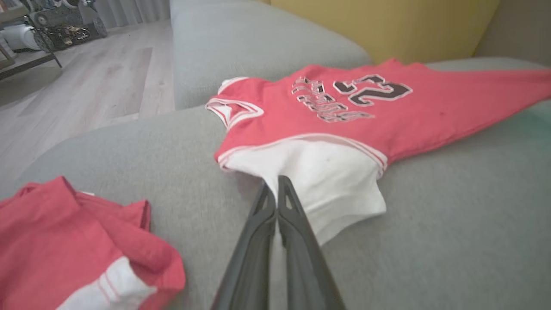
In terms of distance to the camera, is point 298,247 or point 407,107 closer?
point 298,247

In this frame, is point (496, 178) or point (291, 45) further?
point (291, 45)

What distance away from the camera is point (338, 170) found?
0.519 feet

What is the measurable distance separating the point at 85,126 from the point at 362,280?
4.338 feet

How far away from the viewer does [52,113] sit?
3.624 ft

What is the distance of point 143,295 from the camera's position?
0.11m

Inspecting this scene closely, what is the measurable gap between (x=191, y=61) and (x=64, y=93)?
1.35m

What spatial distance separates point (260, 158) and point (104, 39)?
10.251 feet

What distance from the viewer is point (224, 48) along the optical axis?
0.58 meters

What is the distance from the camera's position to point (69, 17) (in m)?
2.09

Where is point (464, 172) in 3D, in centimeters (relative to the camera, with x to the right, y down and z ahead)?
(18.8, 0.8, 20.3)

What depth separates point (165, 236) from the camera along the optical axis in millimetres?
175

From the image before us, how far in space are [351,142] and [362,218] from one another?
0.227 feet

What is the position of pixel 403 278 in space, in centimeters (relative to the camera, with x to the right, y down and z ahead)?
(9.0, 8.1, 14.6)

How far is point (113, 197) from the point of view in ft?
0.69

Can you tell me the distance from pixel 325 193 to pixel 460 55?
77.4 centimetres

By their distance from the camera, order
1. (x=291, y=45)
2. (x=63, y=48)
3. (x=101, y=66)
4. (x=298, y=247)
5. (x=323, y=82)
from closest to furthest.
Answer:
(x=298, y=247)
(x=323, y=82)
(x=291, y=45)
(x=101, y=66)
(x=63, y=48)

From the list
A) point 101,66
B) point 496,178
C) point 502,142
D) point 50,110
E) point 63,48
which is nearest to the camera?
point 496,178

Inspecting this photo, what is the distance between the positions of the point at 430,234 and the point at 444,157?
9.9 centimetres

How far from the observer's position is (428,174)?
0.20 meters

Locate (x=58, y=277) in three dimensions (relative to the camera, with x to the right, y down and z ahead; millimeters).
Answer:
(-135, 70, 122)

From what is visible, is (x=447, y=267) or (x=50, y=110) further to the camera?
(x=50, y=110)

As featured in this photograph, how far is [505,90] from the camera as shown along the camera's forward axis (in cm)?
27.0
